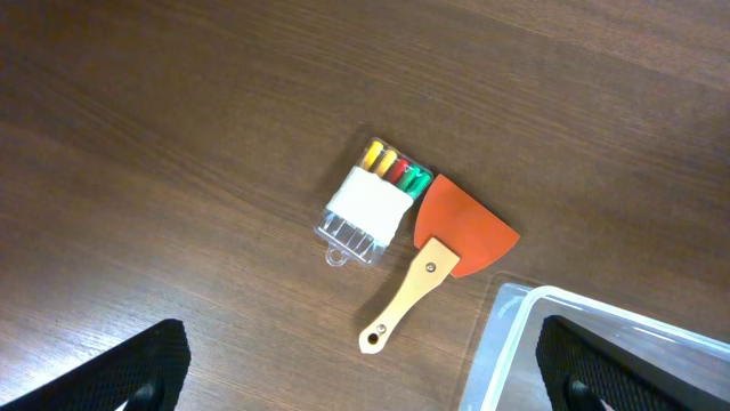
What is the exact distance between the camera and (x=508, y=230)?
1.170ft

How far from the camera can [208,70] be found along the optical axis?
0.399m

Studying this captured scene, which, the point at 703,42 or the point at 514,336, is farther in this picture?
the point at 703,42

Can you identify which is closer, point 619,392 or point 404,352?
point 619,392

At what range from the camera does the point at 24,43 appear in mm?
415

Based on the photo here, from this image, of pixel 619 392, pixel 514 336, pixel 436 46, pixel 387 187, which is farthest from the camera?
pixel 436 46

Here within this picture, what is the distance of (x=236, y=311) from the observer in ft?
1.250

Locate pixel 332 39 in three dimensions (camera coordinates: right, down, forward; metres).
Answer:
(-0.036, -0.178, 0.393)

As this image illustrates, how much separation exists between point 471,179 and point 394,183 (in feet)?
0.262

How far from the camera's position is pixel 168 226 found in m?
0.391

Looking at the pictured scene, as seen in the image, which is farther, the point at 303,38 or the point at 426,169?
the point at 303,38

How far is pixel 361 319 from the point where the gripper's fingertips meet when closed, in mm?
289

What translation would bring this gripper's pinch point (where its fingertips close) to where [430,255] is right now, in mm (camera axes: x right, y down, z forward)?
(63, 13, 262)

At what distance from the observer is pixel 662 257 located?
0.359 meters

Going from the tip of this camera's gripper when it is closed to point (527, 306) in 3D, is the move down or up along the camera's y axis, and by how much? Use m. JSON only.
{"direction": "down", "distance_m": 0.040}

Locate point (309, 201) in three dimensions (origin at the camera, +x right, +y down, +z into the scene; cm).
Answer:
(-5.8, -0.5, 38.3)

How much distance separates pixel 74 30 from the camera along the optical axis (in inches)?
16.23

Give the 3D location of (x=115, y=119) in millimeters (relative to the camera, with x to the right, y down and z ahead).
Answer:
(-274, -96, 402)

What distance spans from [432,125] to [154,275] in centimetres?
33.1

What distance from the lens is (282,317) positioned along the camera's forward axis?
378 mm

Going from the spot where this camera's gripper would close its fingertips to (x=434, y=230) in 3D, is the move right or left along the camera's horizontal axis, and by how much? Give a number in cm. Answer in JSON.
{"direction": "right", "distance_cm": 6.7}

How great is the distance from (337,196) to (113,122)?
0.267 meters

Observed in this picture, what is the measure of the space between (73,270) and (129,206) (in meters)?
0.091

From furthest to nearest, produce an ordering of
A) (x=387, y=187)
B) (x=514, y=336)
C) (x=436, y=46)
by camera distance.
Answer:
(x=436, y=46)
(x=387, y=187)
(x=514, y=336)

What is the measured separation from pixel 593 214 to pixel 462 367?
0.200 m

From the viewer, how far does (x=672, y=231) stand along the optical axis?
1.181ft

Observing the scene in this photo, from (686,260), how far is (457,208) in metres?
0.229
